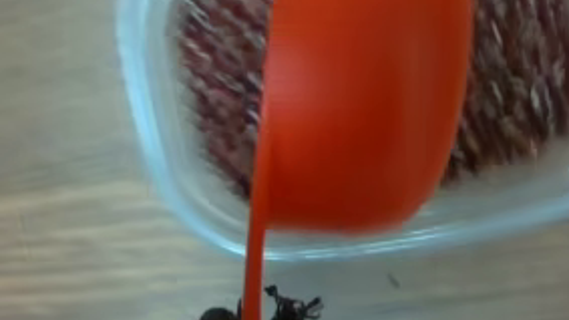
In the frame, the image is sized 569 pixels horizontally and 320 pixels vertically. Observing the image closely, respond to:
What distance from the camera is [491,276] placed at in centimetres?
28.8

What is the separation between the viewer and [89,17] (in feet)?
0.88

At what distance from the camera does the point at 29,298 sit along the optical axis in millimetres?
301

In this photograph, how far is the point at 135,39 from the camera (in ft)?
0.65

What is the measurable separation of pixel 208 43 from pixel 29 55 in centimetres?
9.3

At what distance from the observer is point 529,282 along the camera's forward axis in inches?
11.32

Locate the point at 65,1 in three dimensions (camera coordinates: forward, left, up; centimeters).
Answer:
(26.8, 9.2, 6.7)

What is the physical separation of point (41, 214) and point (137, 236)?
1.75 inches

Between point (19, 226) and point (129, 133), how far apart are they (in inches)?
2.66

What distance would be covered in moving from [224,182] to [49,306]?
0.411 ft

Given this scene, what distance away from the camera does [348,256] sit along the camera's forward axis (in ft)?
0.95

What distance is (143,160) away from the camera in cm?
28.3

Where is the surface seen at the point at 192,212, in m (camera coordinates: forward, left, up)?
(0.210, 0.030, -0.016)

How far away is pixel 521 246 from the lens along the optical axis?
0.931 ft

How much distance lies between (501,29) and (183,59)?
11.0 centimetres

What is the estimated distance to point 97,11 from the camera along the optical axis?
26.8cm

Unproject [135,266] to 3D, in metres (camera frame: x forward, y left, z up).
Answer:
(0.294, 0.067, -0.047)

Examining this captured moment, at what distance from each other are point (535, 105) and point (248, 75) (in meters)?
0.10
